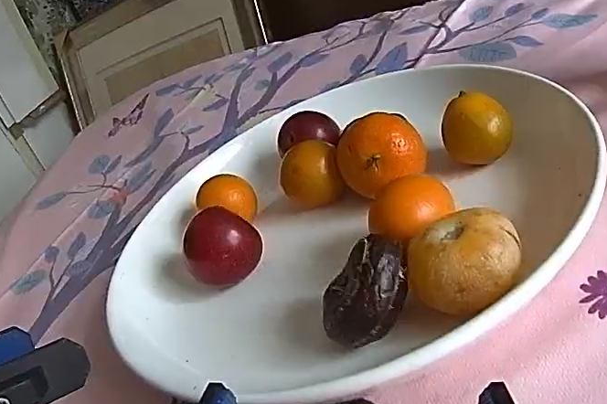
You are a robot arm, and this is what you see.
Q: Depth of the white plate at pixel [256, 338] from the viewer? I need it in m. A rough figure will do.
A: 0.25 meters
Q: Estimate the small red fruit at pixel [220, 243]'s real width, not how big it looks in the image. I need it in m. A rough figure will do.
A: 0.04 meters
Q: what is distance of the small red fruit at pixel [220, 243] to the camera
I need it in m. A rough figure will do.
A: 0.27 meters
